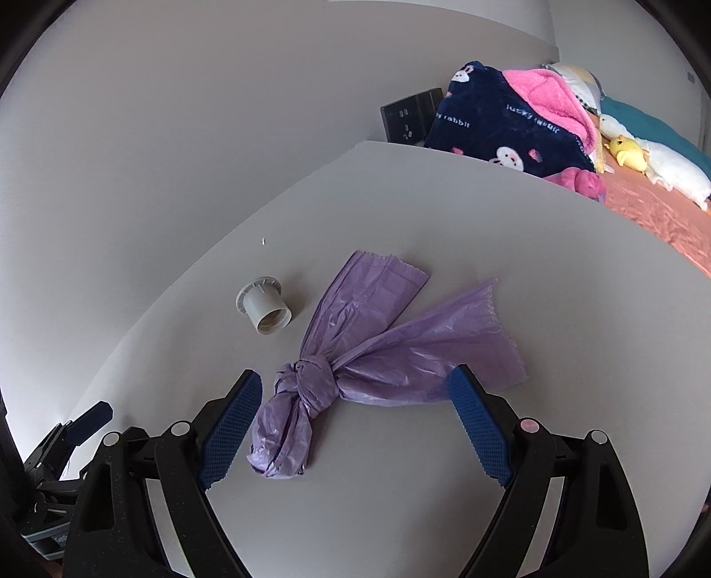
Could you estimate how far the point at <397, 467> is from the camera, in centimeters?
Estimated at 10.4 cm.
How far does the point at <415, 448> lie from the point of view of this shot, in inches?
Somewhere near 4.2 in.
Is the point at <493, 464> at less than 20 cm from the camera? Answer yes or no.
Yes.
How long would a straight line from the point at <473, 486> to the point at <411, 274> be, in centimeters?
Approximately 11.9 cm.
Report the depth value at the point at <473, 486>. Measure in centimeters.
That's 8.9 cm.
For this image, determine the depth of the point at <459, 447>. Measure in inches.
About 4.0 in.
